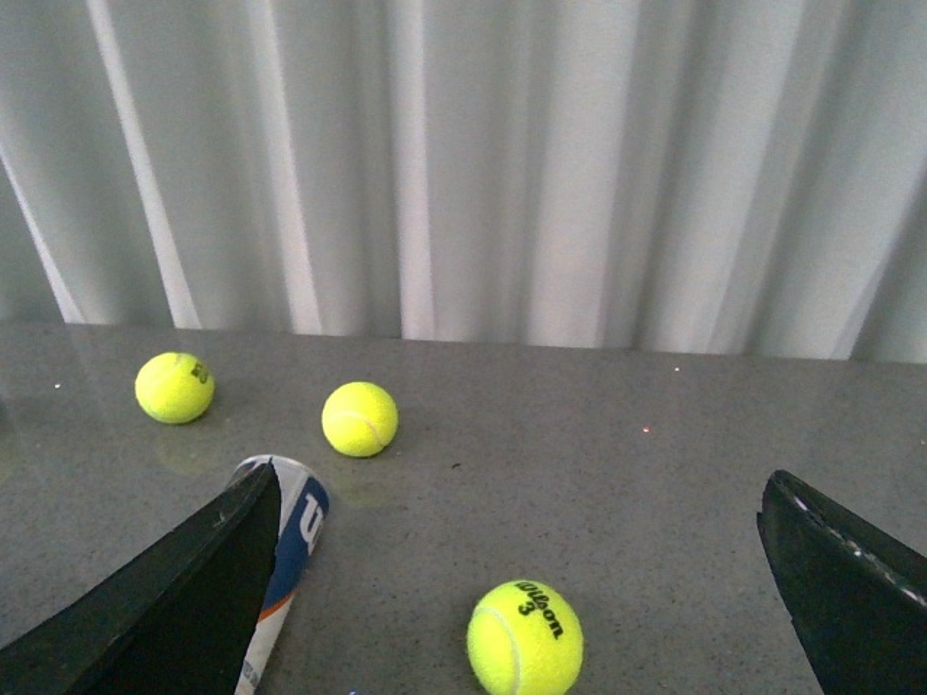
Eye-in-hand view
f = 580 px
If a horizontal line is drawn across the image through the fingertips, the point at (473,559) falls below it.
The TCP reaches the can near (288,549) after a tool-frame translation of 12.6 cm left, 23.5 cm down and 19.1 cm forward.
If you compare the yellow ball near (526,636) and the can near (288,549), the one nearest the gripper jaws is the yellow ball.
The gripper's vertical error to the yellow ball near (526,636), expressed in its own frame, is 22.6 cm down.
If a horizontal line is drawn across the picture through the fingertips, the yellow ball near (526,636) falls below it.
